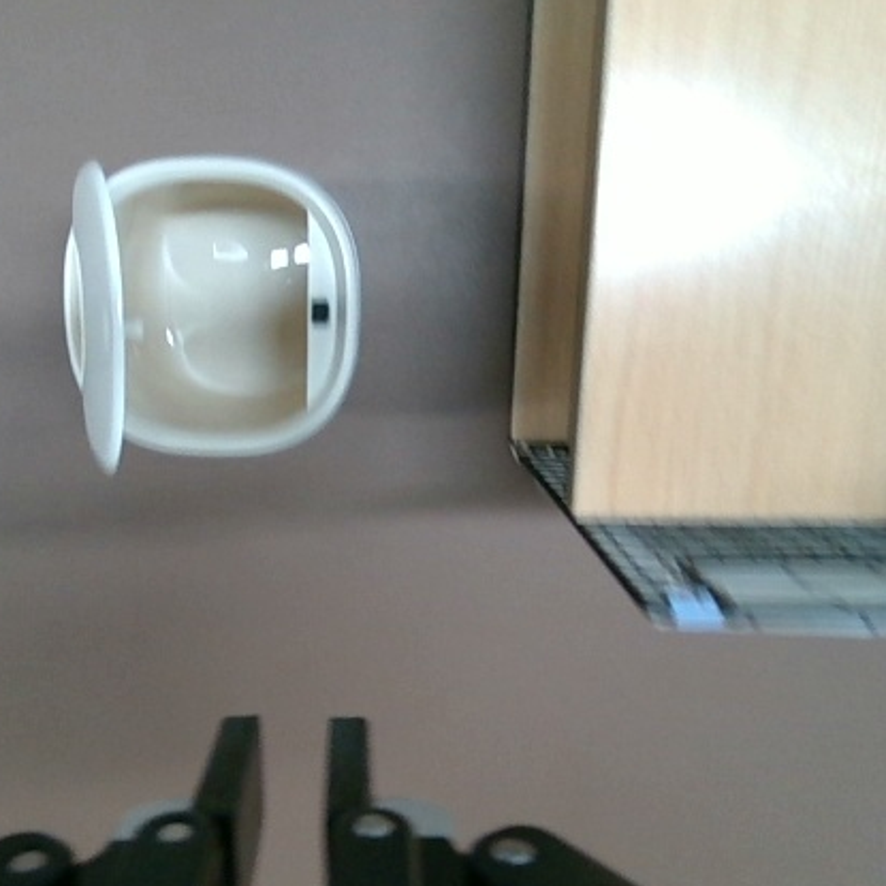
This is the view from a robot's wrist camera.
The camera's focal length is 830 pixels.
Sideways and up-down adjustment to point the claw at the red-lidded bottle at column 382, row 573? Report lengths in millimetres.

This photo doesn't show any red-lidded bottle.

